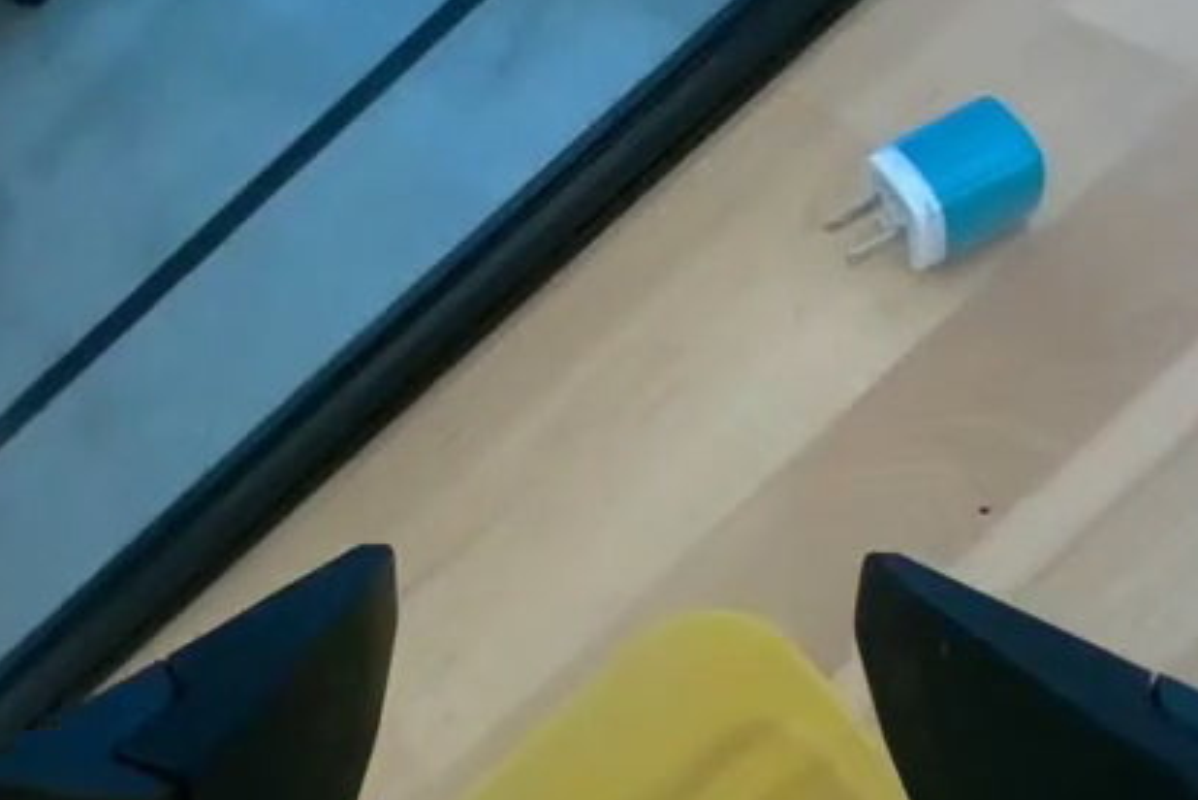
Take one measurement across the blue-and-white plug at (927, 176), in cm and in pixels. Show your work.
True size ≈ 3.5 cm
Opposite edges: (905, 132), (966, 254)
Apparent size = √((966 - 905)² + (254 - 132)²) = 136 px
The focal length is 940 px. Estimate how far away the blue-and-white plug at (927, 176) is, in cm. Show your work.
Distance from the camera = focal length · true size / apparent size = 940 · 3.5 / 136 = 24.2 cm
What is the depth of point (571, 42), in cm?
153.6
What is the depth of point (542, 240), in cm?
29.6
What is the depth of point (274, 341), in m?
1.480
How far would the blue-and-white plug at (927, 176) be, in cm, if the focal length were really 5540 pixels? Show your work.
Distance from the camera = focal length · true size / apparent size = 5540 · 3.5 / 136 = 142.6 cm
